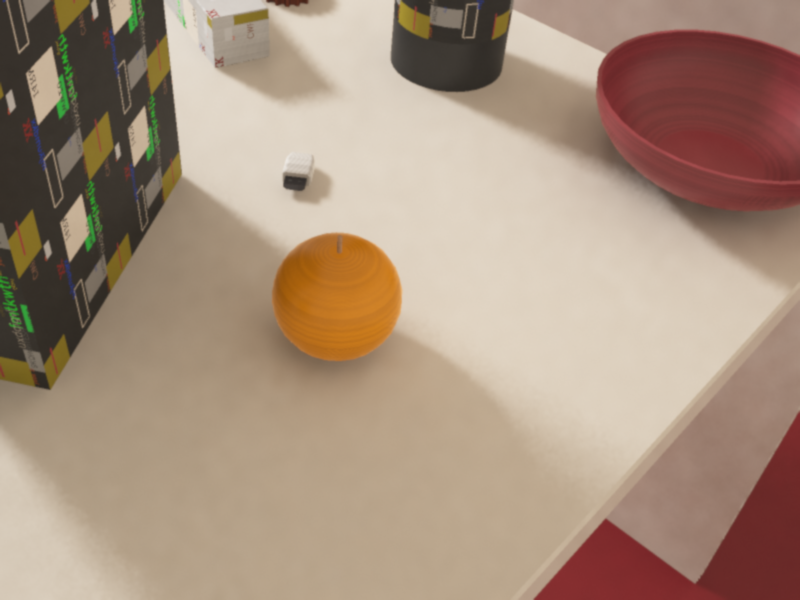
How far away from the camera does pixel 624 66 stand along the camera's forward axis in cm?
68.0

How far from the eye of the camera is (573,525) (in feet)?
1.474

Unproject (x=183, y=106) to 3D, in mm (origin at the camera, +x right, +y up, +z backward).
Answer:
(-153, 137, -670)

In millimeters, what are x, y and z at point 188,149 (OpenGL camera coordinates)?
(-142, 101, -635)

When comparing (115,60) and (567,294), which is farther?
(567,294)

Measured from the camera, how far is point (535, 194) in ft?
2.063

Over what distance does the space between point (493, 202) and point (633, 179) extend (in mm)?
105

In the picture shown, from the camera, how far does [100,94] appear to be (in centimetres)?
47.3

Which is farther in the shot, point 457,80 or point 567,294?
point 457,80

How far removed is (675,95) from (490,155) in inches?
6.19

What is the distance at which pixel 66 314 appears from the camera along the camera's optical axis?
0.483 m

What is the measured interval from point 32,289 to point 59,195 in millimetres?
47

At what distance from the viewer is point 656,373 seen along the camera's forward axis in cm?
52.3

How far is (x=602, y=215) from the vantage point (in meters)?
0.618

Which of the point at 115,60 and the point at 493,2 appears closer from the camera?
the point at 115,60

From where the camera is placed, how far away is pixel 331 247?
0.481m

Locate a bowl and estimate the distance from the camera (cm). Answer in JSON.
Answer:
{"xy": [706, 116], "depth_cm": 70.0}
